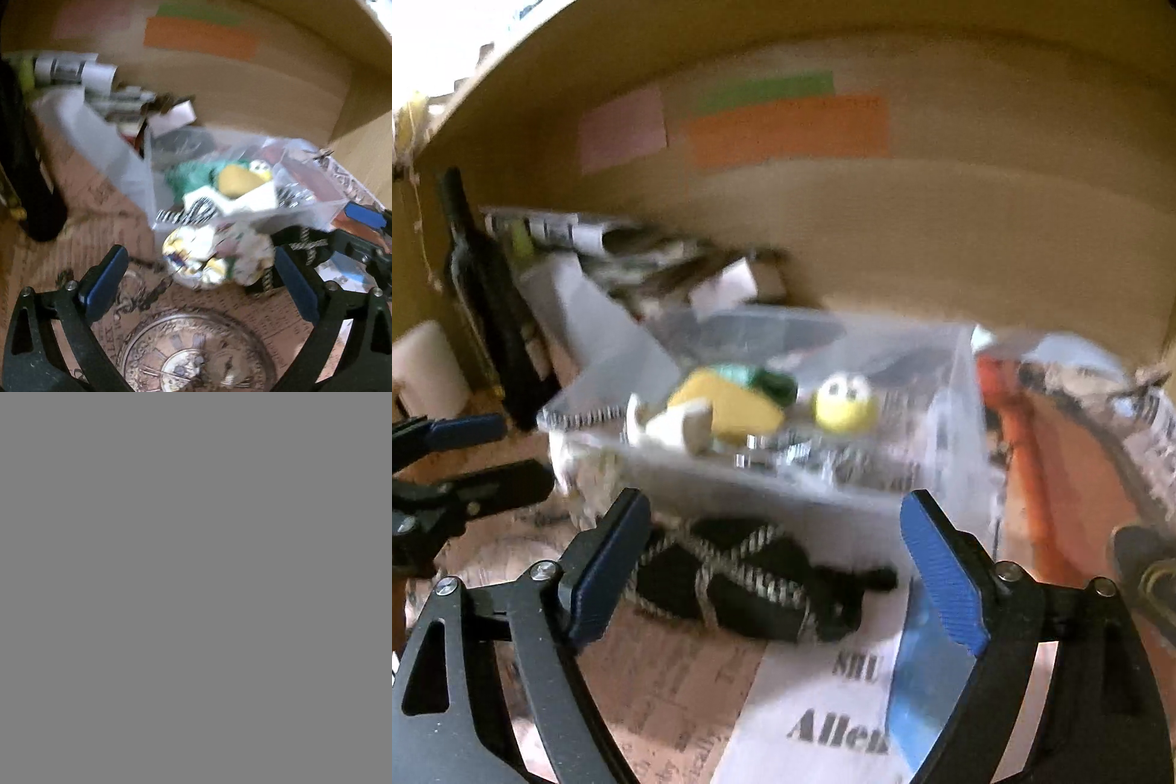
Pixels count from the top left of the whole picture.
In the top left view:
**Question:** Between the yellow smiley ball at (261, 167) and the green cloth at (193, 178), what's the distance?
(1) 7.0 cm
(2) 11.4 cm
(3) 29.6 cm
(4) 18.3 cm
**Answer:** 2

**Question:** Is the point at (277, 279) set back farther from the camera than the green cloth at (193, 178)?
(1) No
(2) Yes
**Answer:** 1

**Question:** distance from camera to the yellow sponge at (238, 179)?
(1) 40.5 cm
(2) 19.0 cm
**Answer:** 2

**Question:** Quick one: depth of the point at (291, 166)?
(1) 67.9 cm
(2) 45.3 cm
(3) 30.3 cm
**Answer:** 3

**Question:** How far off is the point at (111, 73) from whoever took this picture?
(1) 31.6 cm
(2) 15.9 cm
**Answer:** 2

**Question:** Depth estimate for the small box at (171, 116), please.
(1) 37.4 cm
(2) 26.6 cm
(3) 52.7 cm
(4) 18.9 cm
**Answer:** 2

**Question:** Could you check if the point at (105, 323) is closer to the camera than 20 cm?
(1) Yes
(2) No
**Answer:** 1

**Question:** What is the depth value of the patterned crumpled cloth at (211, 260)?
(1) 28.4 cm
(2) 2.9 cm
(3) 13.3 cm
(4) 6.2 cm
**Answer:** 3

